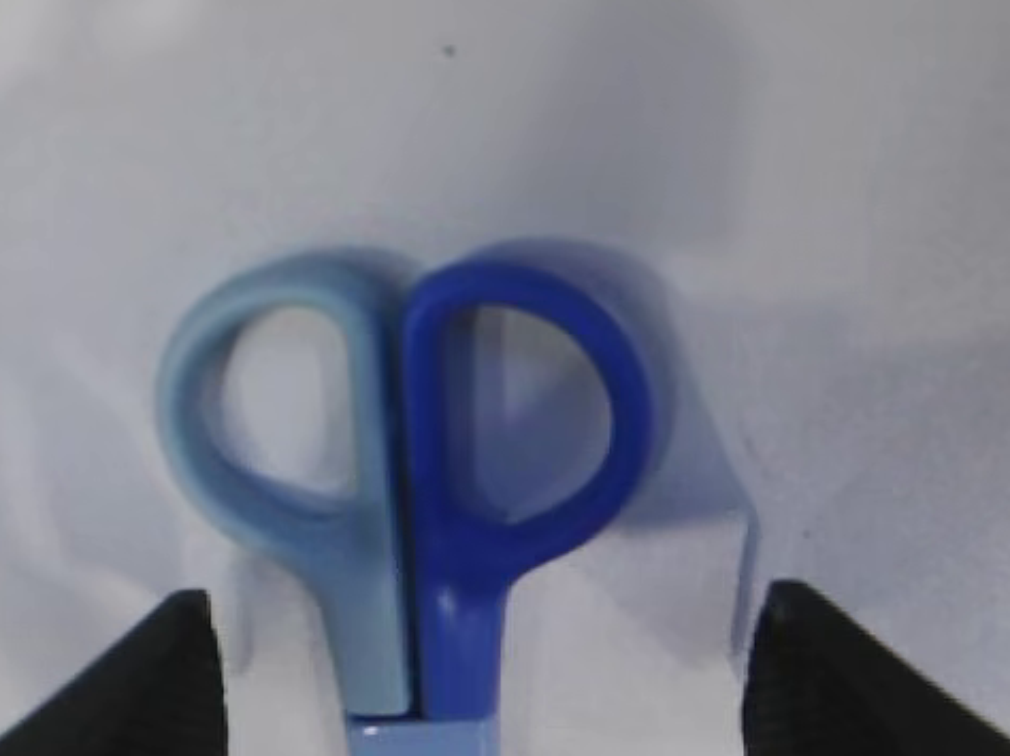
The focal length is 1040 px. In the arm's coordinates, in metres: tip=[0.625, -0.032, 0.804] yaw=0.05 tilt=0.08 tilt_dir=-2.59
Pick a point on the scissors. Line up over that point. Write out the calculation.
Scissors: pixel (422, 480)
Spot straight below the gripper: (478, 616)
Gap right in the image ≈ -0.006 m
Gap up in the image ≈ 0.020 m
Image right, in the arm's axes = (cos(yaw), sin(yaw)) = (cos(0.05), sin(0.05)) = (0.999, 0.050)
Image up, in the arm's axes = (-sin(yaw), cos(yaw)) = (-0.050, 0.999)
Move = gap right * image right + gap up * image up = -0.006 * (0.999, 0.050) + 0.020 * (-0.050, 0.999) = (-0.007, 0.020) m
Goal = tip + move = (0.625, -0.032) + (-0.007, 0.020) = (0.618, -0.012) m
Distance to move = sqrt((-0.007)^2 + 0.020^2) = 0.021 m
Lined up before the move (within 0.02 m)? 0.021 >= 0.02, so no
